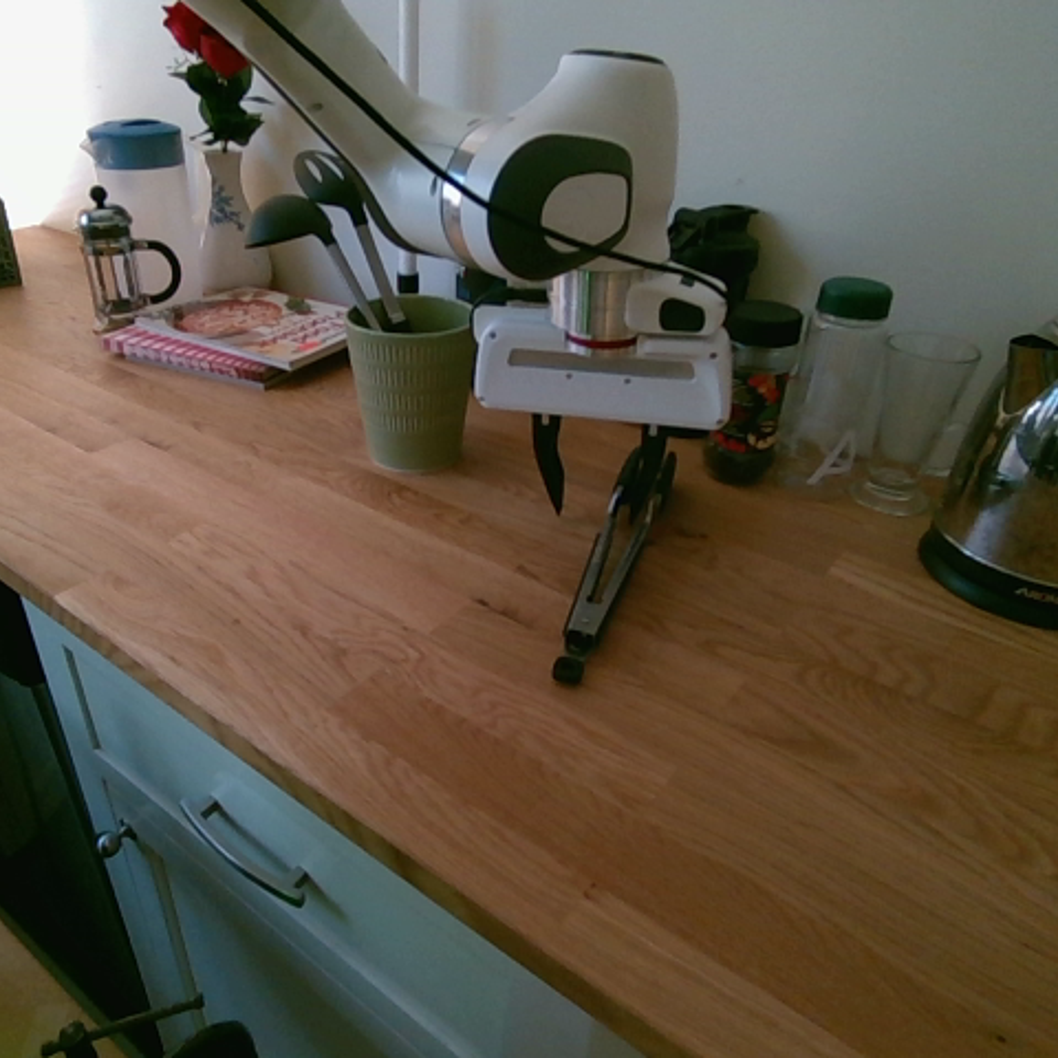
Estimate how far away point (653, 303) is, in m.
0.598
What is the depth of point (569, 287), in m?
0.607
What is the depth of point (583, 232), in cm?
53.1
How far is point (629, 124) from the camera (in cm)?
54.0
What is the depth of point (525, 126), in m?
0.514
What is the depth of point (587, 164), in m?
0.510
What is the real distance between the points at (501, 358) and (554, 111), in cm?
19.6
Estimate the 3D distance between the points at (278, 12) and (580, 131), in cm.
19.7
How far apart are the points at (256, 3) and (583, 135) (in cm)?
21.0
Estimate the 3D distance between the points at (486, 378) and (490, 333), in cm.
3.6
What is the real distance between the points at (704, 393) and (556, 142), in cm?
21.9
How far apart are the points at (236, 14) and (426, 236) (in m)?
0.193
